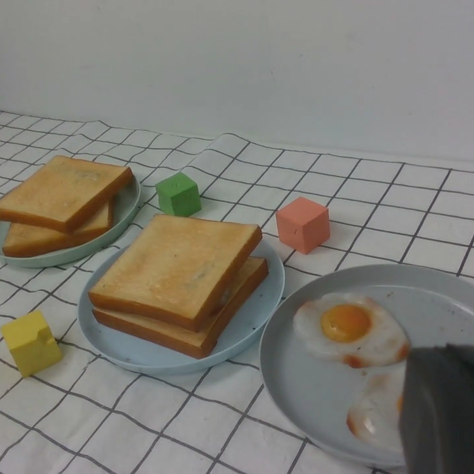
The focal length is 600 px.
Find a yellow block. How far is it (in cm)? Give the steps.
Location: (27, 334)
Opposite edges: (19, 318), (43, 368)
Span in the image = √((43 − 19)² + (368 − 318)²) = 55 px
Physical span ≈ 4.8 cm
Depth = focal length × physical span ÷ span in the image = 600 × 4.8 ÷ 55 = 52.4 cm
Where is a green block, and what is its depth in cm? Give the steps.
Location: (179, 198)
Opposite edges: (159, 199), (198, 191)
Span in the image = √((198 − 159)² + (199 − 191)²) = 40 px
Physical span ≈ 4.4 cm
Depth = focal length × physical span ÷ span in the image = 600 × 4.4 ÷ 40 = 66.0 cm
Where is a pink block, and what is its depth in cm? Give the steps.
Location: (305, 216)
Opposite edges: (278, 212), (328, 237)
Span in the image = √((328 − 278)² + (237 − 212)²) = 56 px
Physical span ≈ 5.5 cm
Depth = focal length × physical span ÷ span in the image = 600 × 5.5 ÷ 56 = 58.9 cm
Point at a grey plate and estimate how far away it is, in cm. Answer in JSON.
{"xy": [446, 311], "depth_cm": 47.2}
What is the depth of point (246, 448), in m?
0.414
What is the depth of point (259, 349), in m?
0.454
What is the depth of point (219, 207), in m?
0.660
